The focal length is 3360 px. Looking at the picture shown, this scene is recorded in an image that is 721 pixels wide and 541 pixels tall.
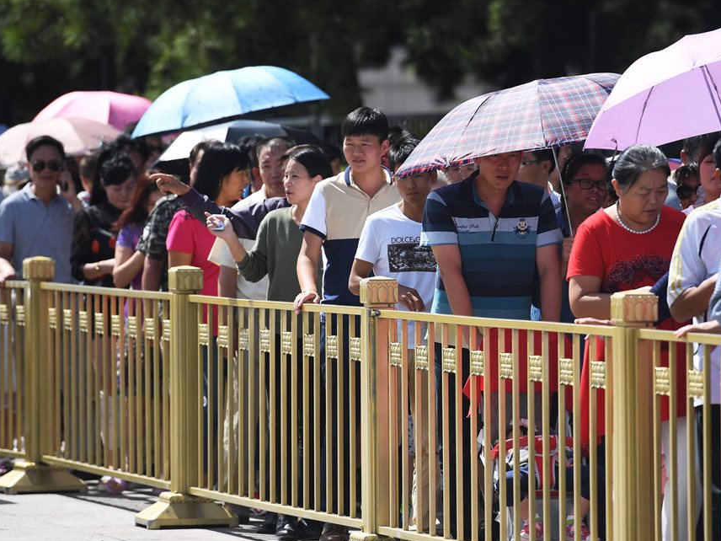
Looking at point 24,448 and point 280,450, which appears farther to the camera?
point 24,448

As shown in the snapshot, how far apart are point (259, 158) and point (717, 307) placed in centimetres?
793

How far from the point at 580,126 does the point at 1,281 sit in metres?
5.77

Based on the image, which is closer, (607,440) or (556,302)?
(607,440)

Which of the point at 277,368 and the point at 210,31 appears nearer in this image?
the point at 277,368

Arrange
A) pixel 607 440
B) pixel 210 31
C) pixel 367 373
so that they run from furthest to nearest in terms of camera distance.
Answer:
1. pixel 210 31
2. pixel 367 373
3. pixel 607 440

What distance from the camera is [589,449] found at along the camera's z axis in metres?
12.8

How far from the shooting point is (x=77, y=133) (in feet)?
87.2

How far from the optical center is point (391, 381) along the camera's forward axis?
1485cm

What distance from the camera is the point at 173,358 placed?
58.2 feet

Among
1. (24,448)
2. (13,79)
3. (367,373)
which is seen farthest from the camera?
(13,79)

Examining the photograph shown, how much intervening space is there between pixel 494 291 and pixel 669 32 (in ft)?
117

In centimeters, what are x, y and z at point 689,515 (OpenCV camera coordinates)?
(113, 84, 1154)

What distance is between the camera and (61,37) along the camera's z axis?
138 feet

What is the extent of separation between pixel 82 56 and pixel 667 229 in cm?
3637

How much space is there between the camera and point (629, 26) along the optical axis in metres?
43.9

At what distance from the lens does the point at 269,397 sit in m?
16.5

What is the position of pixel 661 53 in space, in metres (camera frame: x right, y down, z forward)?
(1.46, -1.05, 16.29)

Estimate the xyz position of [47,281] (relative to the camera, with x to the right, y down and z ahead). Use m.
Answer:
(-1.89, 0.07, 20.34)

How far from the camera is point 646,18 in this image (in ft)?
146

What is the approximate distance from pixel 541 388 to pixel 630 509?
126cm

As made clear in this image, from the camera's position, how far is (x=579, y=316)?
46.7ft

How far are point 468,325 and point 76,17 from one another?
27755 mm
